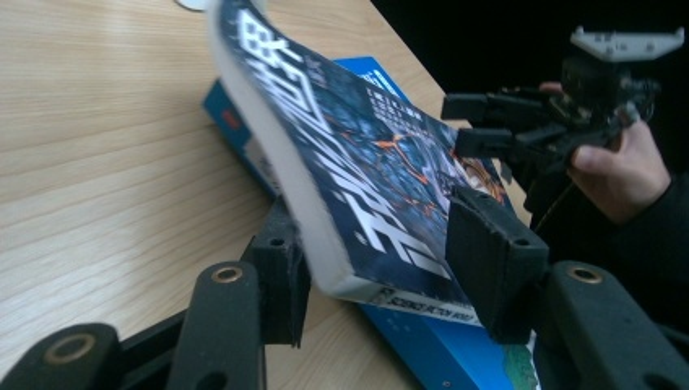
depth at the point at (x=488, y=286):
3 inches.
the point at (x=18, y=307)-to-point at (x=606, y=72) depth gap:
6 inches.
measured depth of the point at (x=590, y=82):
11 inches.
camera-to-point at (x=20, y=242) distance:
5 inches.
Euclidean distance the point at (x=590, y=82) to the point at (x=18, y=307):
14 inches.
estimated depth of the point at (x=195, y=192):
7 inches.
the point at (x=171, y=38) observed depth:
9 inches.
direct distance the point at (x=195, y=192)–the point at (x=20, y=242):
3 inches.
